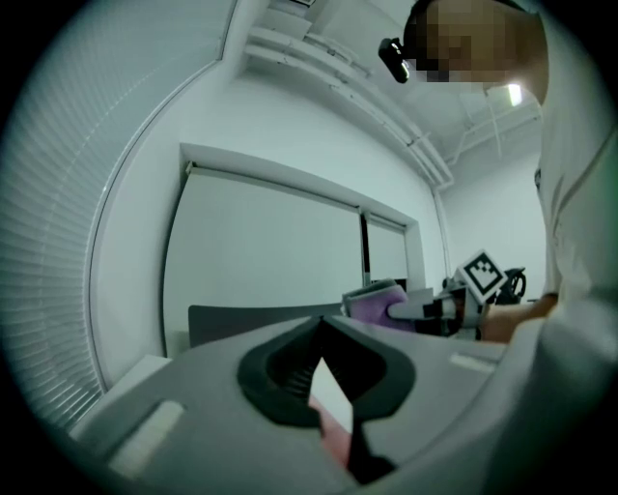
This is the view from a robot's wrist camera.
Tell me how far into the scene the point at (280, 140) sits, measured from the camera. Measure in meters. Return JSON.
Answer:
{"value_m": 0.835}
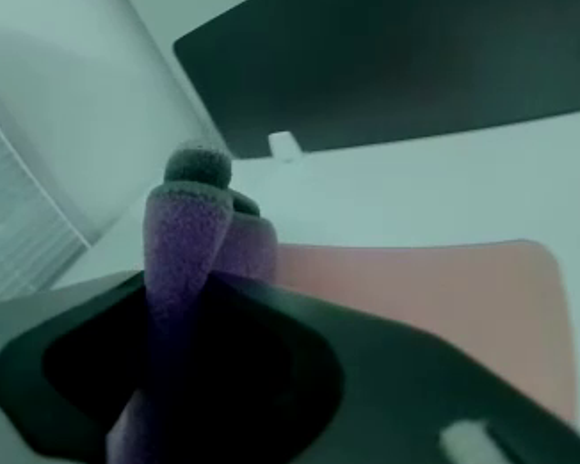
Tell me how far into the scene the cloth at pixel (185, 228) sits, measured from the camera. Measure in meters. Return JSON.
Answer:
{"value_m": 0.076}
